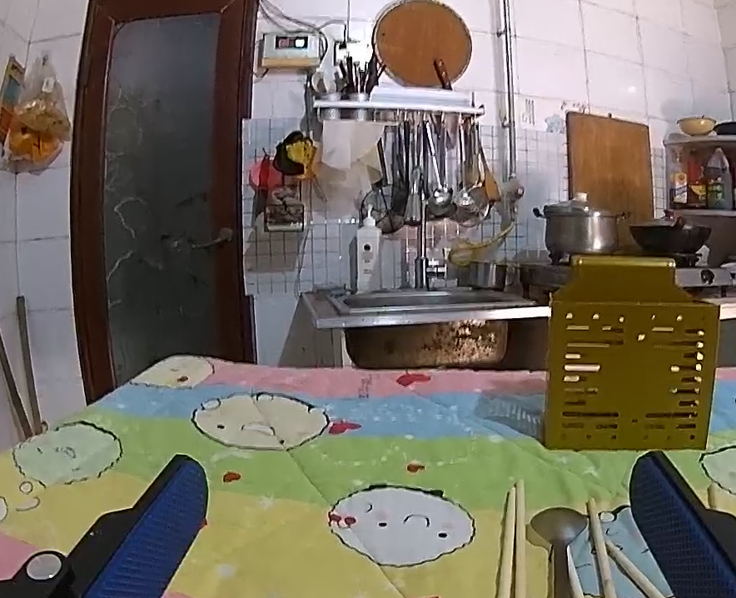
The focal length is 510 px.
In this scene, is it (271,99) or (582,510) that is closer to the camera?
(582,510)

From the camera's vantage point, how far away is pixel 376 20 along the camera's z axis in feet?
5.551

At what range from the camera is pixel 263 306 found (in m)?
1.736

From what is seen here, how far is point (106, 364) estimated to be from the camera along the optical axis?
1.667 metres

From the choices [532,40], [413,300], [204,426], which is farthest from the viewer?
[532,40]

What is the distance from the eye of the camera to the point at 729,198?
1787 mm

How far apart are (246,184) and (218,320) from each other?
1.545ft

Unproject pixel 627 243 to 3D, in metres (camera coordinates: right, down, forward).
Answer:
(0.966, -0.215, 1.750)

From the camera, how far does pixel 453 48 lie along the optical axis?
68.30 inches

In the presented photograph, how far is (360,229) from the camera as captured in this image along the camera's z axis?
1712 millimetres

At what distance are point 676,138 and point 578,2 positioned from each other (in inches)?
29.35

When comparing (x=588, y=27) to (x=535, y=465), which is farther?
(x=588, y=27)

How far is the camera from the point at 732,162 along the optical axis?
70.80 inches

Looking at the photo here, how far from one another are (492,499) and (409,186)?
1.461 meters

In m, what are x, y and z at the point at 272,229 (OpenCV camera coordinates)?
(-0.291, -0.211, 1.542)

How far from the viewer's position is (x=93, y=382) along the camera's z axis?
1.661 meters

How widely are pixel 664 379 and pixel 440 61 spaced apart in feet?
5.407
